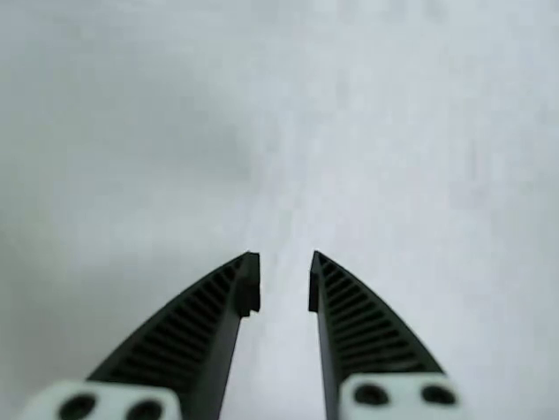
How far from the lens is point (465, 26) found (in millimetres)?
146

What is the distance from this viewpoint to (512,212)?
6.32 inches

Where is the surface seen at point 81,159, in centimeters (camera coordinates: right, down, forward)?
(-8.2, -2.1, 16.5)

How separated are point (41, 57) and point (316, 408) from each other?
18.8cm

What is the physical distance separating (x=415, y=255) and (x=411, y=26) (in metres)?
0.088

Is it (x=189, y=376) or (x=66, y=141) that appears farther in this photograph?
(x=66, y=141)

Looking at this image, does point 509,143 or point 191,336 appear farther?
point 509,143

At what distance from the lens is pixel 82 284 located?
176 millimetres

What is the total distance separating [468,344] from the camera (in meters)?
0.170

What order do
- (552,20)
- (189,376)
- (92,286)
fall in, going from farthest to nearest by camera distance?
1. (92,286)
2. (552,20)
3. (189,376)

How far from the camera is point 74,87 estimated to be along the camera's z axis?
160mm

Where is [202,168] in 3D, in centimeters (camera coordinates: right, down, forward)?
(-3.1, -1.7, 16.3)

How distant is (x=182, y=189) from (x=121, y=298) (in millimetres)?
57

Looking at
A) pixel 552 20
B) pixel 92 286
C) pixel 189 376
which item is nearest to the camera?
pixel 189 376

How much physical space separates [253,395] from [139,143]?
0.397ft

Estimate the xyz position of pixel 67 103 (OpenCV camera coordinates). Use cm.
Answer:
(-8.5, -4.3, 16.1)

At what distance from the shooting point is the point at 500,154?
0.514 feet

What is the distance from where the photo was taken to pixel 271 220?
165 millimetres

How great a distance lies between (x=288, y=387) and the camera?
7.04 inches

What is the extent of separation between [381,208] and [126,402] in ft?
0.393

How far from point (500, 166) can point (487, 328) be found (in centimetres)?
6.7

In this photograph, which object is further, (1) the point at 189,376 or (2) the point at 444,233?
(2) the point at 444,233

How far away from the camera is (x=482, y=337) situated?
0.169 meters
